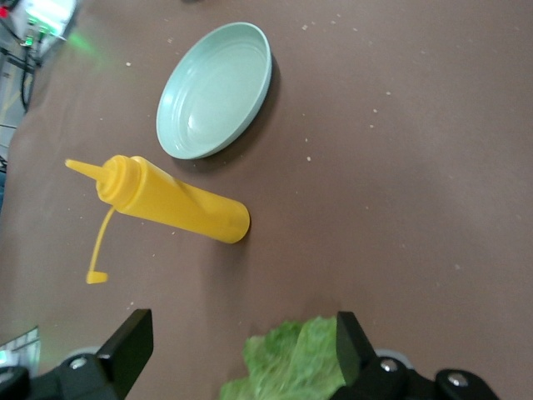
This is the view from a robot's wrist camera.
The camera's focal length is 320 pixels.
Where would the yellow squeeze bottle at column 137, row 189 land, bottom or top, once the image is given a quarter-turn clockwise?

top

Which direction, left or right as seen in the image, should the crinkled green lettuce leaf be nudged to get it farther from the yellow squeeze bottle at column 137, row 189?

right

